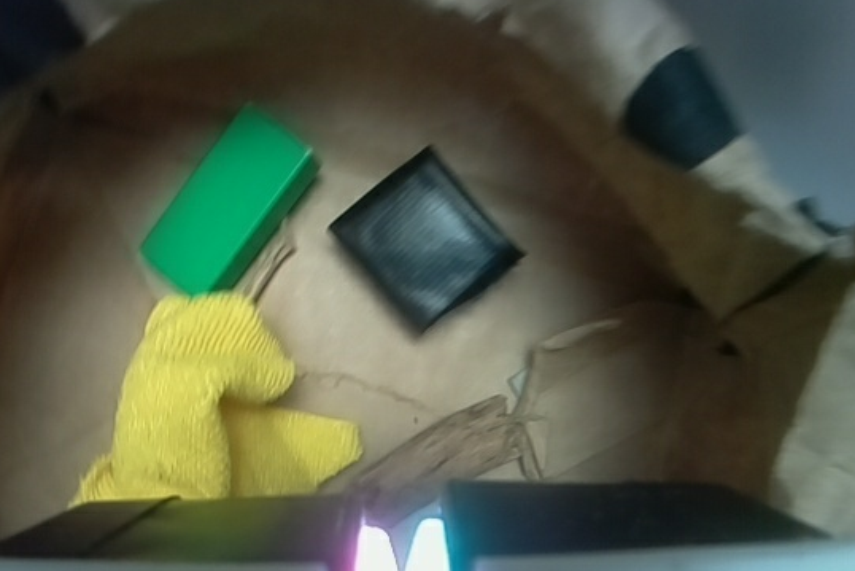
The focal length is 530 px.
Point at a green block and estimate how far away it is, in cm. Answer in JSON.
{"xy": [228, 196], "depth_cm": 16.8}
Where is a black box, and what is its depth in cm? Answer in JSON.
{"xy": [426, 236], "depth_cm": 16.5}
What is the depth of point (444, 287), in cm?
16.5
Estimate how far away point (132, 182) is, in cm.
18.4
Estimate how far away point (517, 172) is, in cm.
17.6
